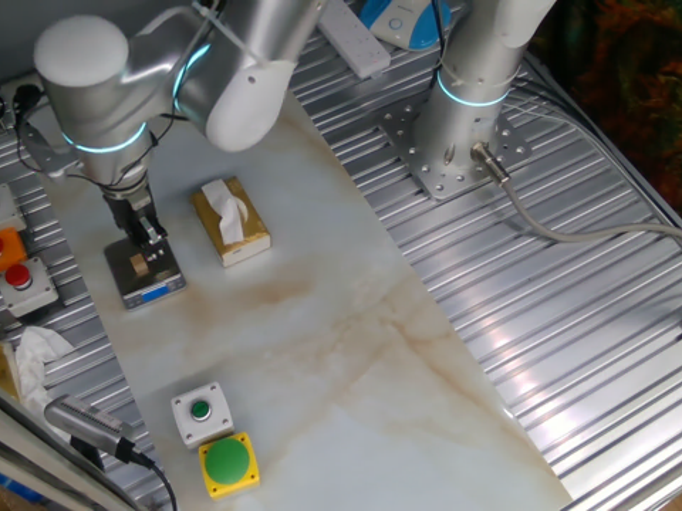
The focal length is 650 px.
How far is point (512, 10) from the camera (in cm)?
89.0
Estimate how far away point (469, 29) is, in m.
0.97
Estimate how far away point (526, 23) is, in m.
0.93
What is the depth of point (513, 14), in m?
0.90
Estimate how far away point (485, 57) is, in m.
0.99
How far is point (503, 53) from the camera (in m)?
0.98
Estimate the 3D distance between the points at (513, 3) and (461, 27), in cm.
12.3
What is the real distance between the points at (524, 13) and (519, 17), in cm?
0.9
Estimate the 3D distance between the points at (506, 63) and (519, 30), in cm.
7.0
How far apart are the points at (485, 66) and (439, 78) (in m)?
0.10
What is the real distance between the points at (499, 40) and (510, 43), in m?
0.02
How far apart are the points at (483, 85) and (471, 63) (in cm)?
5.0
